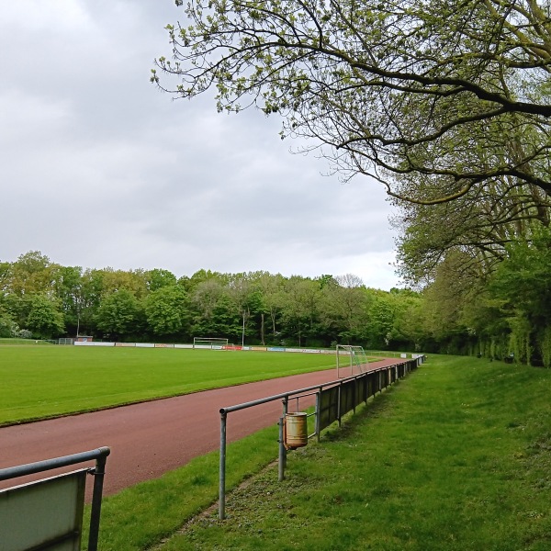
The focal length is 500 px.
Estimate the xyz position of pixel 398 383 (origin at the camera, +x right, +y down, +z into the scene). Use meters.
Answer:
(5.92, 5.21, 23.98)

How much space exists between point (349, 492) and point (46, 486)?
470cm

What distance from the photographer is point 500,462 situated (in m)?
8.05

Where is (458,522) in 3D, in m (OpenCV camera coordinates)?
(2.03, 2.73, 5.50)

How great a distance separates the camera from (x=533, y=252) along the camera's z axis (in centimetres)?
1523

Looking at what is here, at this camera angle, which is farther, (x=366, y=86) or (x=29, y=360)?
(x=29, y=360)

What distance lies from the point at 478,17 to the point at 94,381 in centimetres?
2051

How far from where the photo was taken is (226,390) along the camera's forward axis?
19828 millimetres

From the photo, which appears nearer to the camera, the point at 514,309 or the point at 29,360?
the point at 514,309

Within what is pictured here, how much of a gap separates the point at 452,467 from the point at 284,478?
2726 mm

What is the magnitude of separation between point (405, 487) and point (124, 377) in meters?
20.2

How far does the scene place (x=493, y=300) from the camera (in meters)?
22.5

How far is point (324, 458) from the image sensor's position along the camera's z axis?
8477 millimetres

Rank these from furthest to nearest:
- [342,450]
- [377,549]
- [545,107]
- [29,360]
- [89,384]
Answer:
[29,360]
[89,384]
[342,450]
[545,107]
[377,549]

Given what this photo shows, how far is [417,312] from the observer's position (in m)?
67.4

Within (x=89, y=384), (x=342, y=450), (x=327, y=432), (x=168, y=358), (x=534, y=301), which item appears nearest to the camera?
(x=342, y=450)

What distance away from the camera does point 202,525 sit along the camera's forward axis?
553 cm

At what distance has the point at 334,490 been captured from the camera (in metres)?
6.58

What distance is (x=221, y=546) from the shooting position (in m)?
4.91

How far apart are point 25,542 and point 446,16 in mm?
7172

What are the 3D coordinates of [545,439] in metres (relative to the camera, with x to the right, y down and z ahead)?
(4.99, 3.02, 9.16)

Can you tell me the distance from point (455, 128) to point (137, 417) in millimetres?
10775
